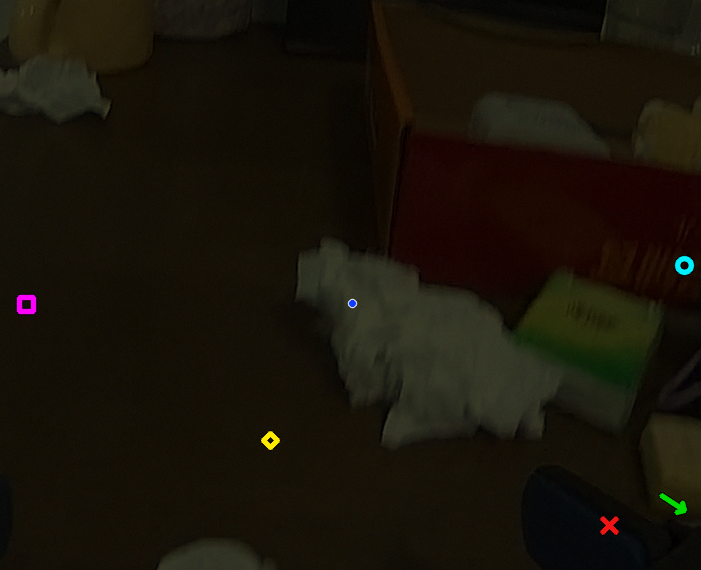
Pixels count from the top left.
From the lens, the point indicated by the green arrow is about 23.7 centimeters away.
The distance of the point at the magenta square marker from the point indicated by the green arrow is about 24.8 centimeters.
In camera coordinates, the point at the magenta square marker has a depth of 29.2 centimeters.
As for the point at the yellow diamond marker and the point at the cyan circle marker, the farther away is the point at the cyan circle marker.
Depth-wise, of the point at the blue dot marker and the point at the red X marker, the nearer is the point at the red X marker.
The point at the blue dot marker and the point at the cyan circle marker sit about 15.8 centimeters from each other.
